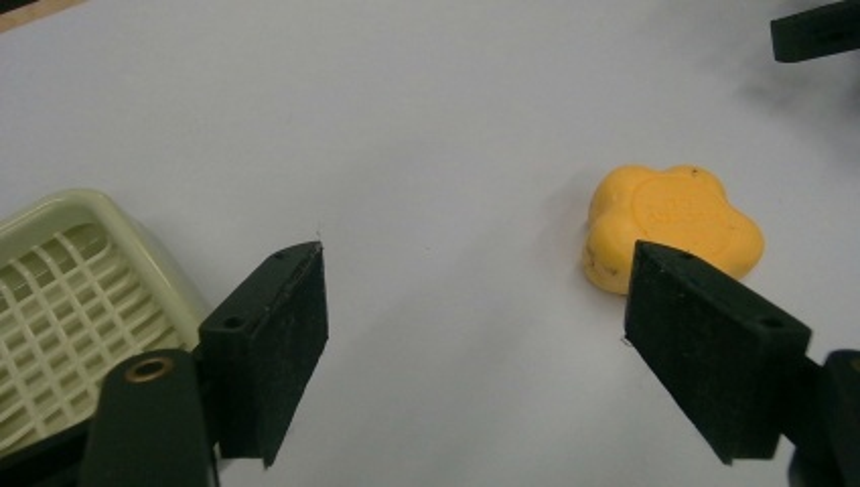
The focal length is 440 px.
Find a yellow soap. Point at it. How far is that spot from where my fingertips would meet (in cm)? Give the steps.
Where the fingertips would meet: pixel (470, 268), depth ~ 11.2 cm
Yellow soap: pixel (664, 207), depth ~ 16.6 cm
Ahead = object depth - fingertip depth = 16.6 - 11.2 = 5.4 cm
Right of the fingertips ~ 7.9 cm
Down from the fingertips ~ -2.0 cm
Distance = sqrt(ahead**2 + right**2 + down**2) = sqrt(5.4**2 + 7.9**2 + (-2.0)**2) = 9.8 cm
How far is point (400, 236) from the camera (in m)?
0.202
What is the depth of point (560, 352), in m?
0.173
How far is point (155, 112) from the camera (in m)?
0.247
